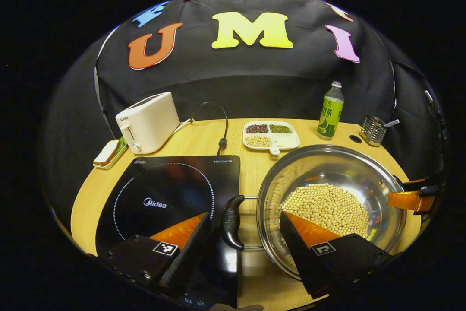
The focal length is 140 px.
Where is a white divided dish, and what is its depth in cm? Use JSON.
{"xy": [285, 141], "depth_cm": 35.5}
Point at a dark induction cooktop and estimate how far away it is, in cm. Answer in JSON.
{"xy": [170, 188], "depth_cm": 19.1}
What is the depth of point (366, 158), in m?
0.197
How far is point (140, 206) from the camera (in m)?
0.153
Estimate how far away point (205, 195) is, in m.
0.185
